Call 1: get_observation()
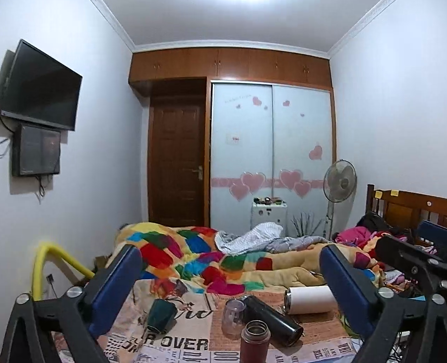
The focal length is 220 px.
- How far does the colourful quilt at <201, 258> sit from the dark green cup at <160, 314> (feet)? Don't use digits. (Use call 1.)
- Two feet
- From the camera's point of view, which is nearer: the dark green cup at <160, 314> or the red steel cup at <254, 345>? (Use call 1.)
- The red steel cup
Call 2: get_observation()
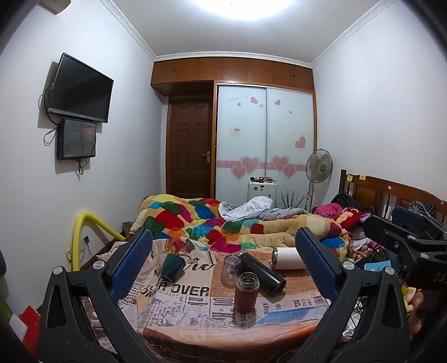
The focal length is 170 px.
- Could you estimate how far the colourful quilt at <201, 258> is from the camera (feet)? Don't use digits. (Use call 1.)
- Four feet
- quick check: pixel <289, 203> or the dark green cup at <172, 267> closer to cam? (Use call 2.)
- The dark green cup at <172, 267>
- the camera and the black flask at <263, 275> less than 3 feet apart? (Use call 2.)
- Yes
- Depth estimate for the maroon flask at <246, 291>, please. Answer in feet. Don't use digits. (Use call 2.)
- One foot
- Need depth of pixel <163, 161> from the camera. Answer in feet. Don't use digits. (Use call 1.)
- Ten feet
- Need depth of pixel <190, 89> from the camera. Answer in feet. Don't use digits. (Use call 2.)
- Eight feet
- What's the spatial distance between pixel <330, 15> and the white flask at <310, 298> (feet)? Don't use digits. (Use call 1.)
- Eight feet
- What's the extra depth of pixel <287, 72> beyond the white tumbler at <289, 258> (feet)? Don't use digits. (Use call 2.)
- Five feet
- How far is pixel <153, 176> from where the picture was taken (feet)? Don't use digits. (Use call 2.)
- Nine feet
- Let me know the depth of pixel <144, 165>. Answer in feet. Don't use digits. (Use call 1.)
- Ten feet
